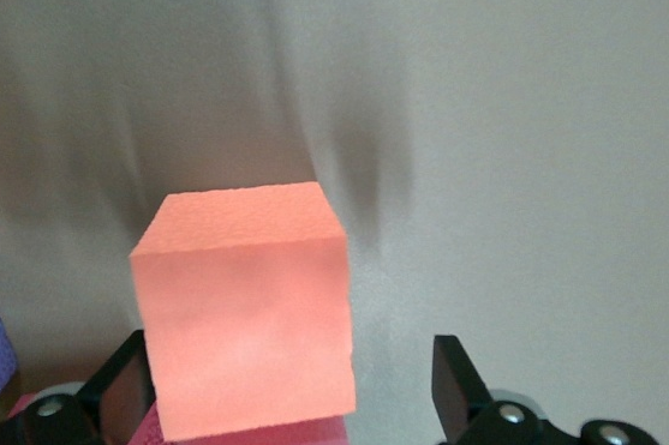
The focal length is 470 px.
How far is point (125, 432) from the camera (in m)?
0.126
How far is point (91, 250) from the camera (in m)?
0.180
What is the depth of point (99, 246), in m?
0.180
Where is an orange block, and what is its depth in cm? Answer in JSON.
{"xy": [245, 310], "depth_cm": 11.9}
